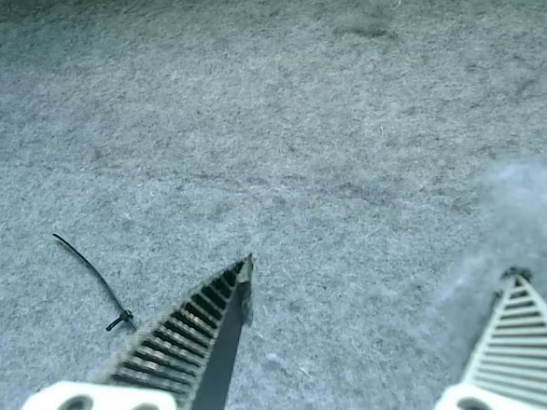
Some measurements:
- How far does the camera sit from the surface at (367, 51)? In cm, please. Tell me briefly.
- The z-distance from the camera to the surface at (367, 51) is 26.5 cm.
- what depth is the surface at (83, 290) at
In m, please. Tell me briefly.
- Along the camera's viewing axis, the surface at (83, 290) is 0.228 m out.
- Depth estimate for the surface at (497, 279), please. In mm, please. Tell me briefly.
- The camera is separated from the surface at (497, 279) by 186 mm.
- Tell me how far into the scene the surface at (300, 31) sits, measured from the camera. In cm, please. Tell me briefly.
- The z-distance from the camera to the surface at (300, 31) is 28.7 cm.
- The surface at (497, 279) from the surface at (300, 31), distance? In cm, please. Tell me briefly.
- Straight-line distance, the surface at (497, 279) to the surface at (300, 31): 19.8 cm.
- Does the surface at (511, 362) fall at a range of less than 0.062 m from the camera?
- no
